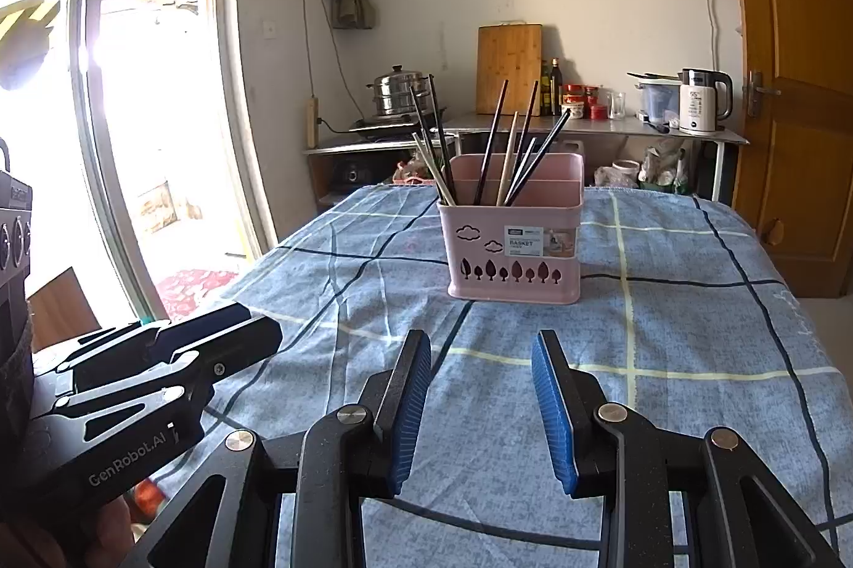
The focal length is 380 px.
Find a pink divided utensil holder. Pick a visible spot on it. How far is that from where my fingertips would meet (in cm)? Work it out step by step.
Where the fingertips would meet: pixel (481, 351), depth ≈ 12.9 cm
Pink divided utensil holder: pixel (513, 254), depth ≈ 39.0 cm
Forward = object depth - fingertip depth = 39.0 - 12.9 = 26.1 cm
Right of the fingertips ≈ 3.5 cm
Down from the fingertips ≈ -2.9 cm
Total distance = sqrt(forward^2 + right^2 + down^2) = sqrt(26.1^2 + 3.5^2 + (-2.9)^2) = 26.5 cm
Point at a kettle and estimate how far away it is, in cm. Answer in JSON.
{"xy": [697, 93], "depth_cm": 108.2}
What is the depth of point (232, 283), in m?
0.484
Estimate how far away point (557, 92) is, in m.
1.604
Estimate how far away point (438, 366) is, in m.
0.326
